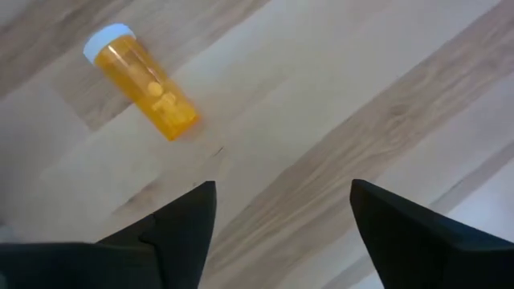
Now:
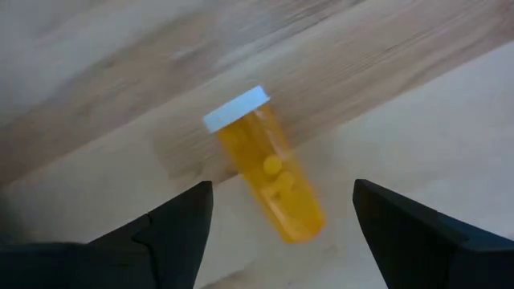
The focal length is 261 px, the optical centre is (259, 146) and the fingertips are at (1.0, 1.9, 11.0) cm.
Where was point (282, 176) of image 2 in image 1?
[164, 96]
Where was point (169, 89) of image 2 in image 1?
[60, 44]
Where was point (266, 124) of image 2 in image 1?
[137, 53]
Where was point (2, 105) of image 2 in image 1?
out of view
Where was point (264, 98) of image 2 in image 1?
[126, 30]
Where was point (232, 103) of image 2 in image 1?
[99, 35]
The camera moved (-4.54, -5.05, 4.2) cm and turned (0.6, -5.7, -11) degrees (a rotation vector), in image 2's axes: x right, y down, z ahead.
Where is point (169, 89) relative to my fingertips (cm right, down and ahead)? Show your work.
Same point in image 1: (60, 44)
Lens distortion: small
Corrected for the turn = (60, 44) rotated by (-0.6, 5.7, 11) degrees = (120, 22)
Parallax in y = 22 - 89 = -67 px
Pixels from centre = 22 - 146 = -124 px
Depth = (focal length × move down - pixels from centre × move ahead) / parallax = (261 × (-5.05) - (-124) × 4.2) / (-67) = (-1318.05 - (-520.8)) / (-67) = -797.25 / (-67) = 11.9 cm
Right of the camera = (x - centre x) × depth / focal length = (169 - 259) × 11.9 / 261 = -4.1 cm
Down from the camera = (y - centre y) × depth / focal length = (89 - 146) × 11.9 / 261 = -2.6 cm
From the fingertips = (right, down, depth) - fingertips = (-4.1, -2.6, 11.9) - (1.0, 1.9, 11.0) = (-5.1, -4.5, 0.9) cm
Would the fingertips close on that exact spot? no
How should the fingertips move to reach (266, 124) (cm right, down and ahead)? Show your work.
Same point in image 1: (137, 53)
Lens distortion: small
Corrected for the turn = (137, 53) rotated by (-0.6, 5.7, 11) degrees = (186, 41)
Parallax in y = 41 - 124 = -83 px
Pixels from centre = 41 - 146 = -105 px
Depth = (focal length × move down - pixels from centre × move ahead) / parallax = (261 × (-5.05) - (-105) × 4.2) / (-83) = (-1318.05 - (-441)) / (-83) = -877.05 / (-83) = 10.6 cm
Right of the camera = (x - centre x) × depth / focal length = (266 - 259) × 10.6 / 261 = 0.3 cm
Down from the camera = (y - centre y) × depth / focal length = (124 - 146) × 10.6 / 261 = -0.9 cm
From the fingertips = (right, down, depth) - fingertips = (0.3, -0.9, 10.6) - (1.0, 1.9, 11.0) = (-0.7, -2.8, -0.4) cm
Would the fingertips close on that exact spot? no
